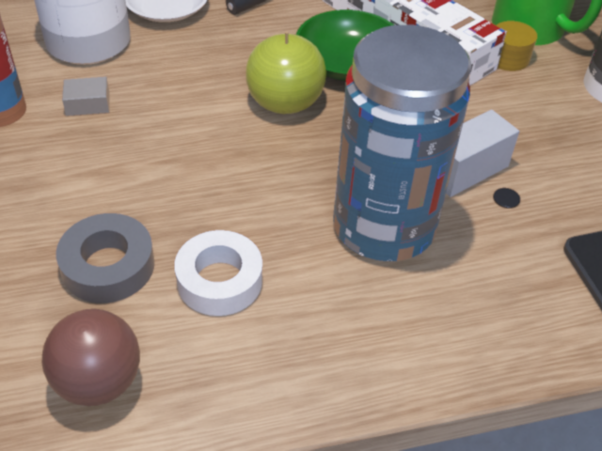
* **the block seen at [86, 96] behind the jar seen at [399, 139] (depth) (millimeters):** 173
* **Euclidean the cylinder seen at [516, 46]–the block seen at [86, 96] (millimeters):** 366
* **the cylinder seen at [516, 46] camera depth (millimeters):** 689
